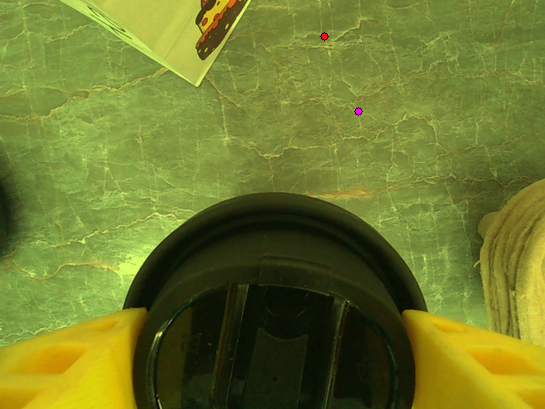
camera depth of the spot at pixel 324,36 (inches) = 7.3
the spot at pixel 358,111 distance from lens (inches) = 7.5
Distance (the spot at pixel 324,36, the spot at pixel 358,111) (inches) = 1.8
